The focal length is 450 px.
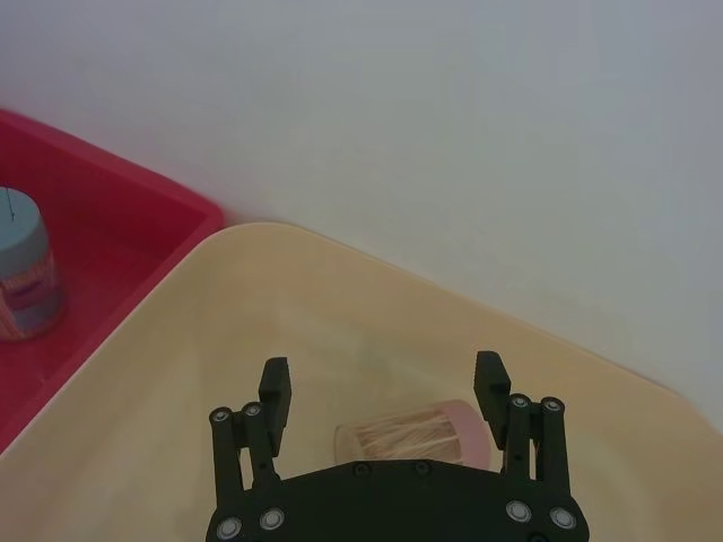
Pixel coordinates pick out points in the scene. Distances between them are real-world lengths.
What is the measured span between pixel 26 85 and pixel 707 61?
35.7 cm

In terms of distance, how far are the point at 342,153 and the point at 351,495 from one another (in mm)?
181

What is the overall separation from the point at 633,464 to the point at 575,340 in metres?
0.104

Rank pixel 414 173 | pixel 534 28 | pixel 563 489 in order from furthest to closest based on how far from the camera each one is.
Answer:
pixel 414 173 > pixel 534 28 > pixel 563 489

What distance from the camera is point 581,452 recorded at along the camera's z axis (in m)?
0.306

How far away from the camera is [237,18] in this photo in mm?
211

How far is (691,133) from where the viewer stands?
180 millimetres

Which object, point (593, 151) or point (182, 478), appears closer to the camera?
point (593, 151)

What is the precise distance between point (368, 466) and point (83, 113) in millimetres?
284

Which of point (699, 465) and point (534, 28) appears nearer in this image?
point (534, 28)

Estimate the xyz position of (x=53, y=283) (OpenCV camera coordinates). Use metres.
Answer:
(-0.178, 0.008, 0.252)

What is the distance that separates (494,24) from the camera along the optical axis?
0.577 feet

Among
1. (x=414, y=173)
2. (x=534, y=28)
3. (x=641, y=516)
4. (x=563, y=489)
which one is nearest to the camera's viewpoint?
(x=563, y=489)

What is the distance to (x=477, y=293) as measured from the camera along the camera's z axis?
276 millimetres

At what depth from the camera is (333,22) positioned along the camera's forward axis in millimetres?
197

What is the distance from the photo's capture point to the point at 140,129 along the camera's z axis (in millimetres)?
271

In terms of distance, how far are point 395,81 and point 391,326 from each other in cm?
15.7

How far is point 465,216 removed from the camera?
0.798 ft

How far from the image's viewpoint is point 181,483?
0.781 feet

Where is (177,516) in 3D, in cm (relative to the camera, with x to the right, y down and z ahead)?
(-9.7, 12.8, 22.9)

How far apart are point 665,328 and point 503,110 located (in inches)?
6.32

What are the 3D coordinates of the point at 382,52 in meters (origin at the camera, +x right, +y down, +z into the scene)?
(0.009, -0.098, 0.199)

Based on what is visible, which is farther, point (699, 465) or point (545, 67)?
point (699, 465)
